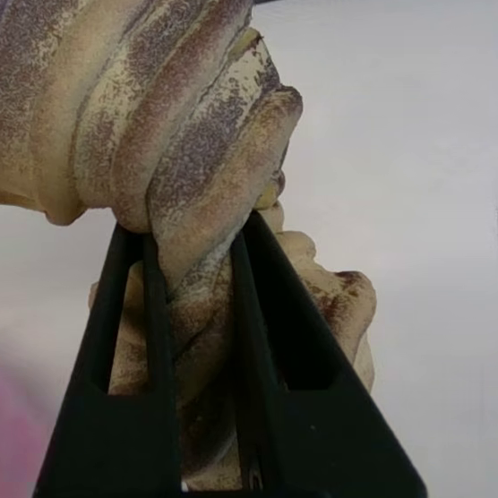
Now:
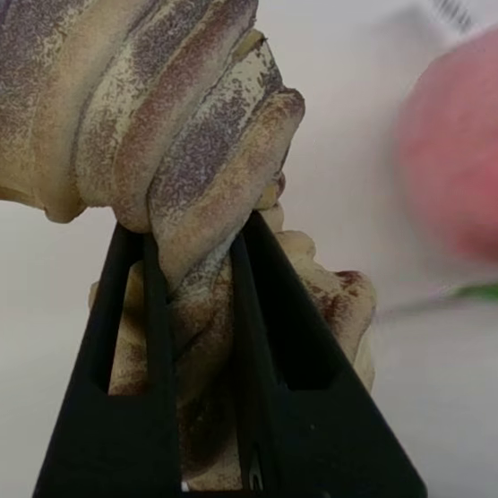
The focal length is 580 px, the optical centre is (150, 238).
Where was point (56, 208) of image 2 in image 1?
on the gripper
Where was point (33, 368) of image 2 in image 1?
out of view
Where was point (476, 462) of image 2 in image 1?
out of view
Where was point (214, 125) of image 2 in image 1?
moved
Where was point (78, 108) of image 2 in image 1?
moved
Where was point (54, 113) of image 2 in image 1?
moved
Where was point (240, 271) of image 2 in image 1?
on the gripper
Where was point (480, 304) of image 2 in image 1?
out of view
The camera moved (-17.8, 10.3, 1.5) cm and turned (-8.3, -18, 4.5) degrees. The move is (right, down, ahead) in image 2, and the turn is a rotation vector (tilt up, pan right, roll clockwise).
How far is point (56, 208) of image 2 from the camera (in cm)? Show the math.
In image 1: it moves with the camera, so can't triangulate
Depth ≈ 10.1 cm
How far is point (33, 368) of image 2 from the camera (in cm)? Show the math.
In image 1: out of view, so can't triangulate
Depth ≈ 33.5 cm
